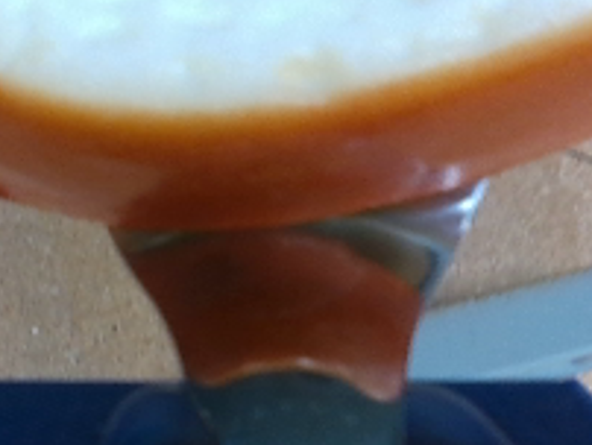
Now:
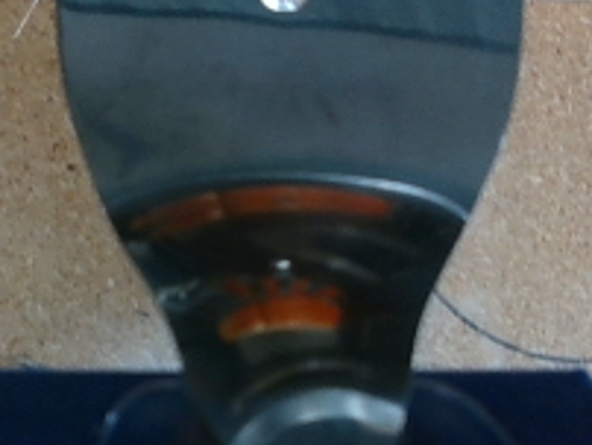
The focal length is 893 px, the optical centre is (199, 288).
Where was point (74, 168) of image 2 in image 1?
hidden
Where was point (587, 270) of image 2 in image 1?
out of view
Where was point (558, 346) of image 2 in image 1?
out of view
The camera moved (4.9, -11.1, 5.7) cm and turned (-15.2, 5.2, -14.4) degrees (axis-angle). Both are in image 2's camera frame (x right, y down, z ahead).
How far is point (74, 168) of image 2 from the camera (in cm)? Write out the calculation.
Same point in image 1: hidden, so can't triangulate
Estimated depth ≈ 24.2 cm
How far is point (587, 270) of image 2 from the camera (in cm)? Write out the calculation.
Same point in image 1: out of view, so can't triangulate
Estimated depth ≈ 26.5 cm
